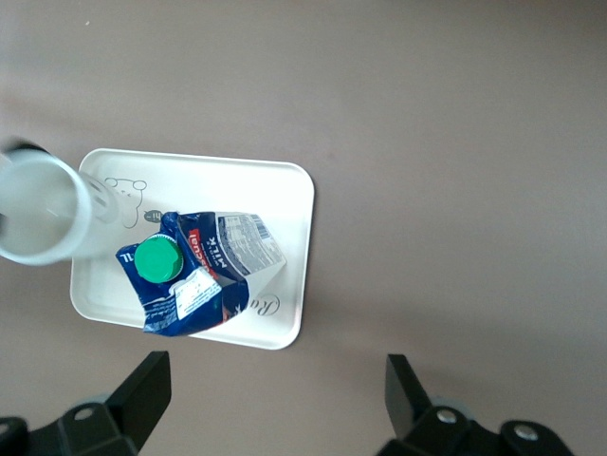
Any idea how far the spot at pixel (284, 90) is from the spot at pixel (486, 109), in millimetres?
It comes to 230 millimetres.
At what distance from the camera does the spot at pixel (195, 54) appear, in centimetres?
It's about 45.6 centimetres away.
